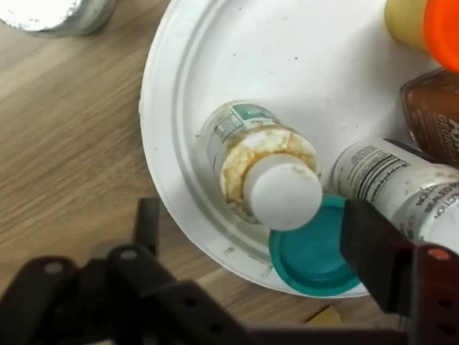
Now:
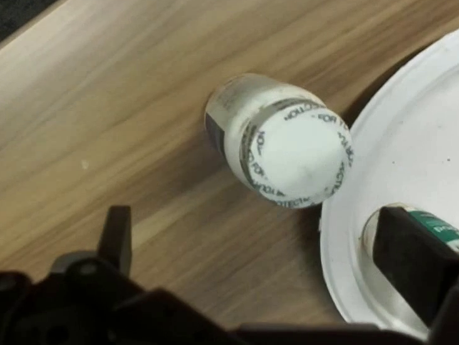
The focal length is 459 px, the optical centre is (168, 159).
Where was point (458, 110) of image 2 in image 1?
[305, 0]
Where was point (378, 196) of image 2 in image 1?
[220, 95]
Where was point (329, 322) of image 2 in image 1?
[171, 230]
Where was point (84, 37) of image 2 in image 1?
out of view
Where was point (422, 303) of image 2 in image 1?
on the gripper
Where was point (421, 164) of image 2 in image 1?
[266, 58]
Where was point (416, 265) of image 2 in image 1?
on the gripper
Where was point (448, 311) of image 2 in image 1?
on the gripper
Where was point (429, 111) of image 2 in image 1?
out of view
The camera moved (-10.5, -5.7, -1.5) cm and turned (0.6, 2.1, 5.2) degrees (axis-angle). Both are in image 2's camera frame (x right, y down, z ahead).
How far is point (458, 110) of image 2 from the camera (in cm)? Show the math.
Match in image 1: (305, 0)
Lens distortion: small
Without the rotation = (305, 0) rotated by (-0.6, -2.1, -5.2) degrees = (272, -4)
Shift in x = 272 - 458 = -186 px
Pixels from centre = 272 - 168 = 104 px
Depth = (focal length * move right - pixels from centre * move ahead) / shift = (459 * (-10.5) - 104 * (-1.5)) / (-186) = (-4819.5 - (-156)) / (-186) = -4663.5 / (-186) = 25.1 cm
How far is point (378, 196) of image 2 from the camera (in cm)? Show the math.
Match in image 1: (220, 95)
Lens distortion: small
Without the rotation = (220, 95) rotated by (-0.6, -2.1, -5.2) degrees = (197, 96)
Shift in x = 197 - 378 = -181 px
Pixels from centre = 197 - 168 = 29 px
Depth = (focal length * move right - pixels from centre * move ahead) / shift = (459 * (-10.5) - 29 * (-1.5)) / (-181) = (-4819.5 - (-43.5)) / (-181) = -4776 / (-181) = 26.4 cm
